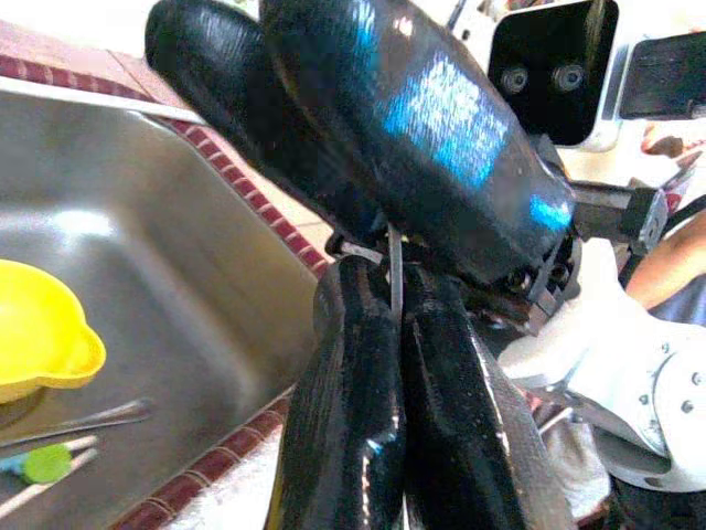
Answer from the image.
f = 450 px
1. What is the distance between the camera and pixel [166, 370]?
Approx. 43.0 cm
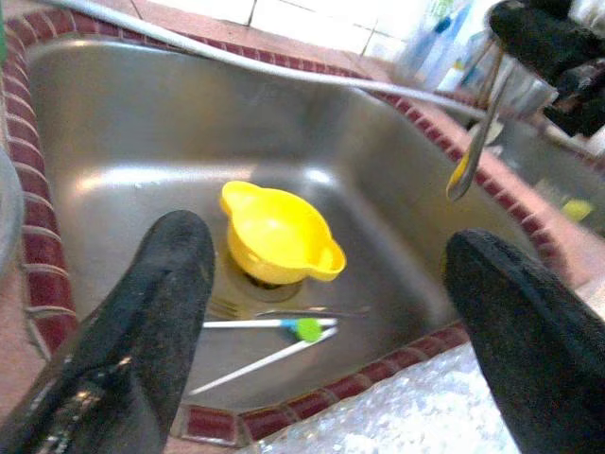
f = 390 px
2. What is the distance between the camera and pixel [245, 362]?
Approx. 33.5 cm
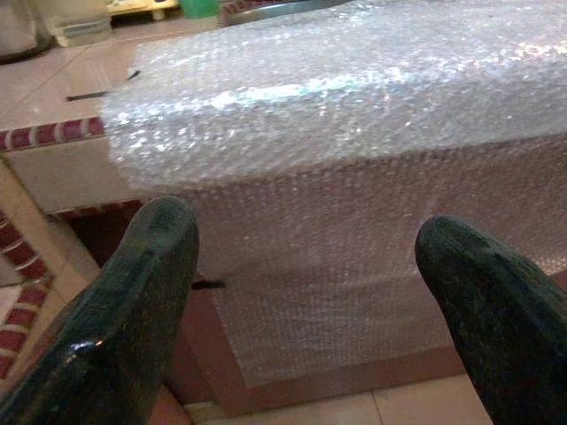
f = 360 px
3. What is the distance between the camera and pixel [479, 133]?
Approx. 29.1 cm
